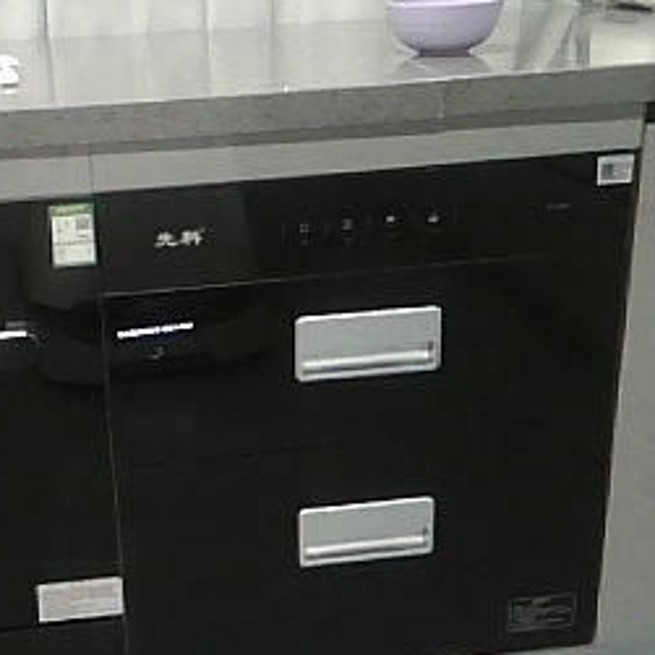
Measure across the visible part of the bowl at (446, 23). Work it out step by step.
True size ≈ 11.7 cm
Opposite edges: (390, 23), (497, 23)
Apparent size = 497 - 390 = 107 px
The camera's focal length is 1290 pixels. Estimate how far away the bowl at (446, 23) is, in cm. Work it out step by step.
Depth = focal length * true size / apparent size = 1290 * 11.7 / 107 = 141.1 cm
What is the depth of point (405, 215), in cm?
137.9
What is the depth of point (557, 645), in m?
1.643
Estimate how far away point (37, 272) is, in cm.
134.9
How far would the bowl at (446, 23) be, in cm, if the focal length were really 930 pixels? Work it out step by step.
Depth = focal length * true size / apparent size = 930 * 11.7 / 107 = 101.7 cm
